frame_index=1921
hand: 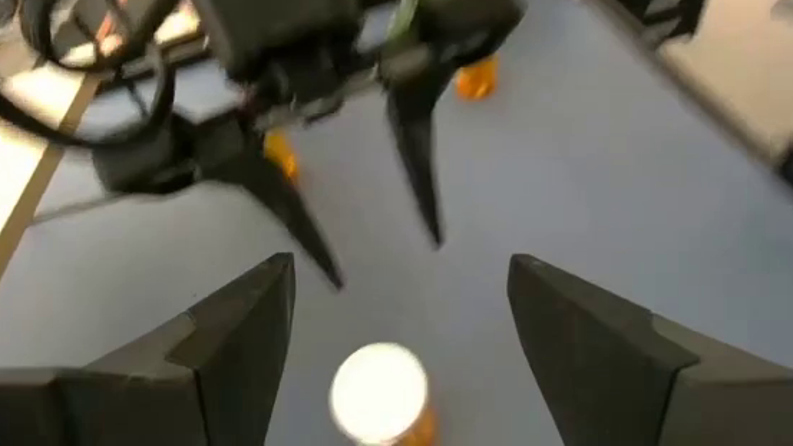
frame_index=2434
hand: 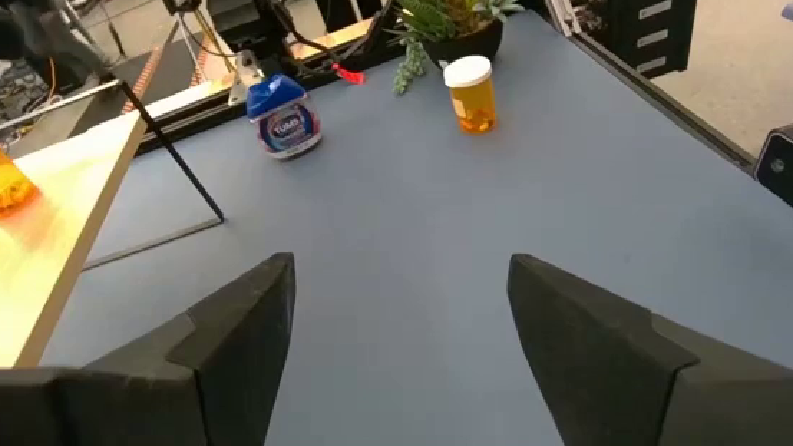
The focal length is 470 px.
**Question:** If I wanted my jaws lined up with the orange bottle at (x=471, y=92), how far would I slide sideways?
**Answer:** Right 9.4 centimeters.

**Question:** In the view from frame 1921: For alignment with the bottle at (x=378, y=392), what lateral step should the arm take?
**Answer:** Left 0.2 centimeters.

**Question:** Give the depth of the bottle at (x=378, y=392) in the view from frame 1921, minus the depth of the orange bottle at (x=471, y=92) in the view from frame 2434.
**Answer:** -22.7 centimeters.

